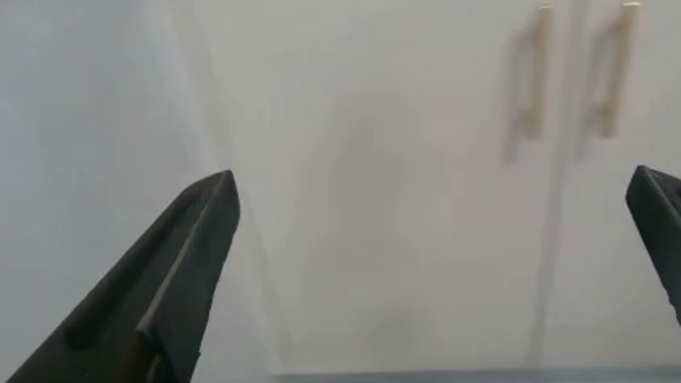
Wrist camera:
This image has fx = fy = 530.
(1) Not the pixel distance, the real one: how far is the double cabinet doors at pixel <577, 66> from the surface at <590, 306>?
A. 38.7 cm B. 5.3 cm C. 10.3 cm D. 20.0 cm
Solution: A
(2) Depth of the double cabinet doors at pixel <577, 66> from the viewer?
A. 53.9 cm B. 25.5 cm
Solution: A
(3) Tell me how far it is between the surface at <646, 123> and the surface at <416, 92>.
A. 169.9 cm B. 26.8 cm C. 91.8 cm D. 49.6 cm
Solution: B
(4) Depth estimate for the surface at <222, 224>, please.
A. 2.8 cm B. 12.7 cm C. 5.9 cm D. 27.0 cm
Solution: B
